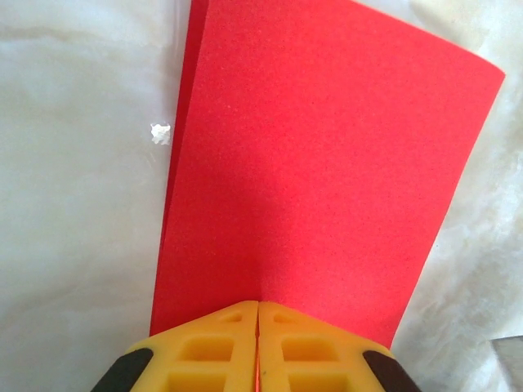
In which lateral direction, left or right, does the small white crumb sit relative to the gripper?
A) right B) left
B

In which lateral direction, left or right, does the red paper at pixel column 335, row 120 sit relative to the gripper?
A) left B) right
B

Vertical offset of the red paper at pixel column 335, row 120 w.r.t. gripper axis, gripper frame.
A) 2 inches down B) 2 inches up
B

I'm the arm. In my wrist camera, how far is the small white crumb above or below where I'm pointing?
A) 2 inches down B) 2 inches up
B

What distance separates the red paper at pixel column 335, row 120 from the camera?
A) 3 inches B) 2 inches C) 6 inches D) 1 inch
A

